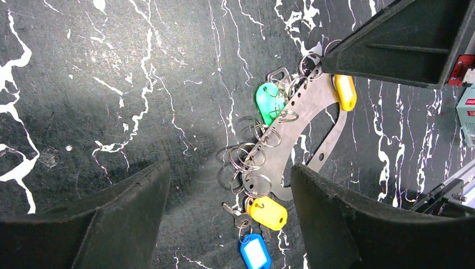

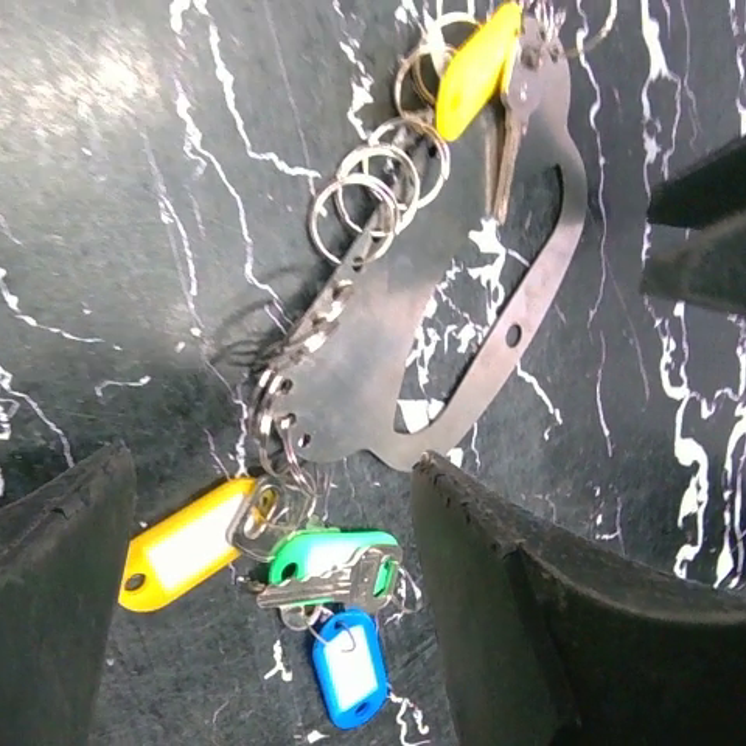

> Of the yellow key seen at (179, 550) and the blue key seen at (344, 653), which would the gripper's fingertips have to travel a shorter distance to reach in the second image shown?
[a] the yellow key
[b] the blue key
[a]
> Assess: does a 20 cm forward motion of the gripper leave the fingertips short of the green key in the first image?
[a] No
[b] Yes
[a]
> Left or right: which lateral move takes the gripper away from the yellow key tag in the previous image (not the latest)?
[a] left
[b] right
[a]
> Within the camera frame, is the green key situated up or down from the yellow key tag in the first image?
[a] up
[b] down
[a]
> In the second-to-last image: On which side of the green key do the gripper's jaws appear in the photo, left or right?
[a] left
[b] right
[a]
